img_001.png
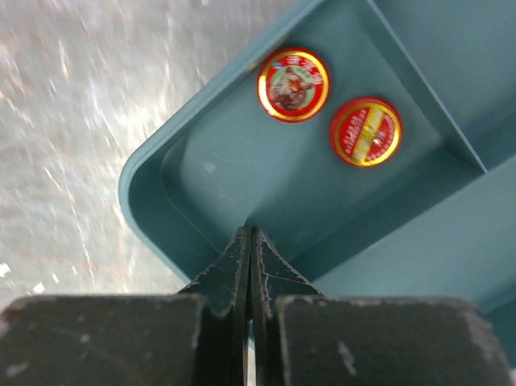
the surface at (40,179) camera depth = 0.15 m
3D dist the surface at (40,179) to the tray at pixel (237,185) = 0.09 m
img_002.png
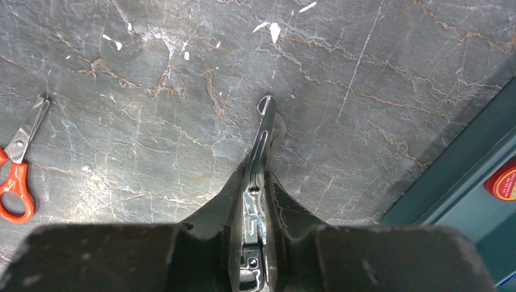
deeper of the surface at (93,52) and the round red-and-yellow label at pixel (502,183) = the round red-and-yellow label at pixel (502,183)
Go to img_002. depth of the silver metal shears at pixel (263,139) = 0.14 m
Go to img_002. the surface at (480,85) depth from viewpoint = 0.13 m
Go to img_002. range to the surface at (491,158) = 0.12 m
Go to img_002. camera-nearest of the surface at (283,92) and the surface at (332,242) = the surface at (332,242)
